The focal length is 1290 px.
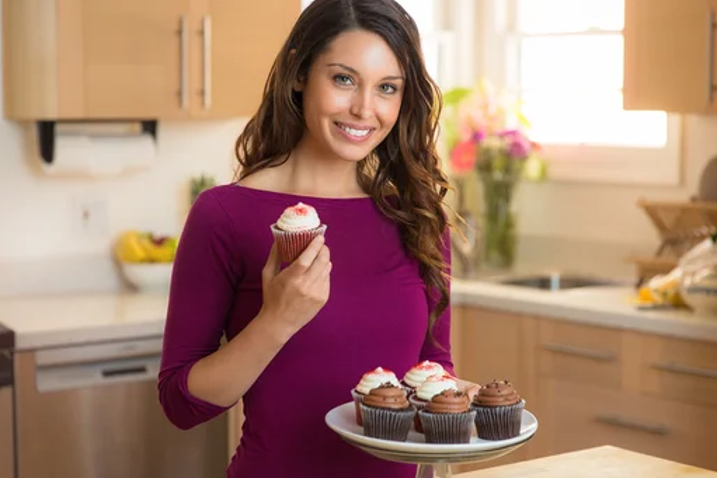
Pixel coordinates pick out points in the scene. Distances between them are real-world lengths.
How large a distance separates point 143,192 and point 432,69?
131 centimetres

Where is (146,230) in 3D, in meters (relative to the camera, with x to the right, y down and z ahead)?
(-0.70, -0.03, 4.24)

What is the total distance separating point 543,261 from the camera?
192 inches

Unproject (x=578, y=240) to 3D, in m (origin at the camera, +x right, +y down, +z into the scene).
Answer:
(0.81, 0.01, 4.72)

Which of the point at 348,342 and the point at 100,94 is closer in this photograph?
the point at 348,342

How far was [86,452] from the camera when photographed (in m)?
3.45

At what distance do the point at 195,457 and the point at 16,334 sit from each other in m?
0.68

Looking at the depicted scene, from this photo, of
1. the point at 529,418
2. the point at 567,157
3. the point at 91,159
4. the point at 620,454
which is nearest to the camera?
the point at 529,418

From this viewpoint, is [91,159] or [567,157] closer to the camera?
[91,159]

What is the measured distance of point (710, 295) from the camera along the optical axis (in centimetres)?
362

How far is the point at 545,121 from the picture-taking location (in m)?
4.87

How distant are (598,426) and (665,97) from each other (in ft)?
3.35

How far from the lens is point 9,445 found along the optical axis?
10.8 ft

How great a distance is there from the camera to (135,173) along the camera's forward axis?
418cm

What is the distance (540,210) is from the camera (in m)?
4.88

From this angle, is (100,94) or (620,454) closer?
(620,454)

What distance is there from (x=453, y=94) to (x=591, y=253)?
2.53ft

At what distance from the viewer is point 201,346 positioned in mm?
1961

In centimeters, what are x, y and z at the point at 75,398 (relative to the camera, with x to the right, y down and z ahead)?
(-76, 43, 343)

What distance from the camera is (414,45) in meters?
2.05

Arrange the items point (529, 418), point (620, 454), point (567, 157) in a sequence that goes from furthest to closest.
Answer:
point (567, 157) > point (620, 454) > point (529, 418)

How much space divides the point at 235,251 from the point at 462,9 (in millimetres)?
3115

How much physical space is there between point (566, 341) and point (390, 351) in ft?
6.22
